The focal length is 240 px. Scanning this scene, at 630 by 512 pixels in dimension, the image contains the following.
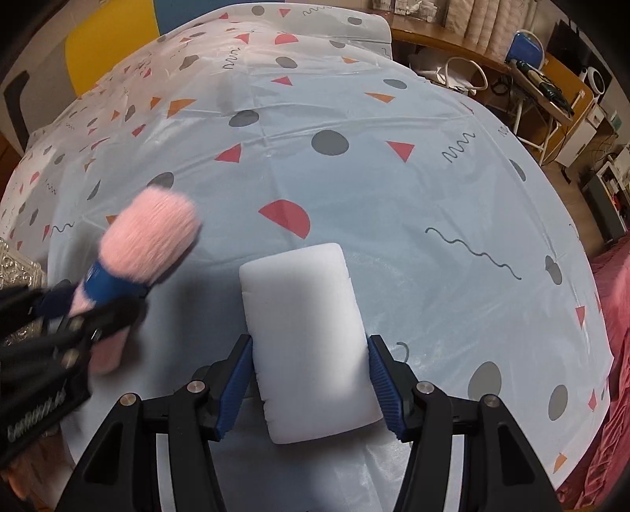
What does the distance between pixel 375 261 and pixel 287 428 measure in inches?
4.17

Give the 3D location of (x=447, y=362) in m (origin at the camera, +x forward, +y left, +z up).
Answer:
(0.121, -0.082, -0.052)

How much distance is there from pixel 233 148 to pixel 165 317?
0.147 meters

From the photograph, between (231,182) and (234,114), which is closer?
(231,182)

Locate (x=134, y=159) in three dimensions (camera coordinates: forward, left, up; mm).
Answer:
(184, 185, 123)

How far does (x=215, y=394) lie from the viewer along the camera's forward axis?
74 millimetres

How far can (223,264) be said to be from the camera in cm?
14.7

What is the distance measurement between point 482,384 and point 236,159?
246mm

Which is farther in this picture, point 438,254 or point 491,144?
point 491,144

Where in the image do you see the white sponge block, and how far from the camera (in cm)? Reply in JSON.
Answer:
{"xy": [307, 339], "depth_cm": 11.0}

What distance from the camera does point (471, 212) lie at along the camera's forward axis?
0.156 metres

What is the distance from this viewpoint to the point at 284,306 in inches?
4.54

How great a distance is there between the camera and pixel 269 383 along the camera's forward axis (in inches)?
4.07

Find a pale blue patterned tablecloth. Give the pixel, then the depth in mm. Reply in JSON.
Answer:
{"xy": [354, 177], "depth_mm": 167}

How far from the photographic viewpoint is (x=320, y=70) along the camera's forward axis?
23.3 cm

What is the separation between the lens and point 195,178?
0.172 meters

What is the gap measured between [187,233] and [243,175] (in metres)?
0.067

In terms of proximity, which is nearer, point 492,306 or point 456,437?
point 456,437

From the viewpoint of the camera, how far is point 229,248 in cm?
15.0

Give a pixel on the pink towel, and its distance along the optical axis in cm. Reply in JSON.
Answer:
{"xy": [149, 240], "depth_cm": 11.5}
